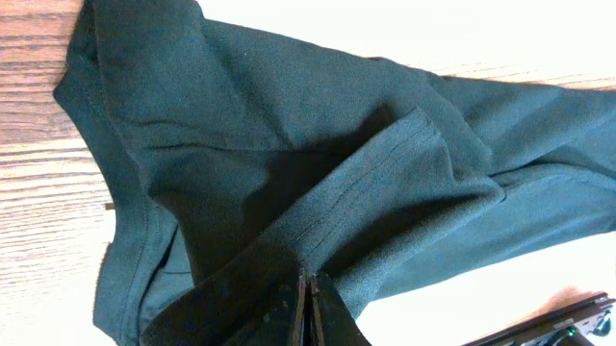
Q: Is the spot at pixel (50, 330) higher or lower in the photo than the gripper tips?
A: Lower.
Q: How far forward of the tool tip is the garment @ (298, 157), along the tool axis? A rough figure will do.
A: 12 cm.
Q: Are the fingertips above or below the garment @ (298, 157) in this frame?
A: Below.
